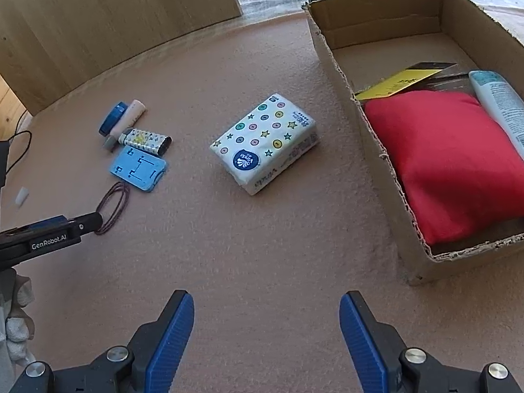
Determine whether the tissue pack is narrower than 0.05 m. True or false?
false

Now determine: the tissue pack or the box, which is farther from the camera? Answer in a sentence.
Depth comparison of the tissue pack and the box: the farther is the tissue pack.

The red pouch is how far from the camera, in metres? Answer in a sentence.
Seen from the camera, the red pouch lies at a depth of 0.135 m.

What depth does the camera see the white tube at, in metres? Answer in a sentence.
Seen from the camera, the white tube lies at a depth of 0.155 m.

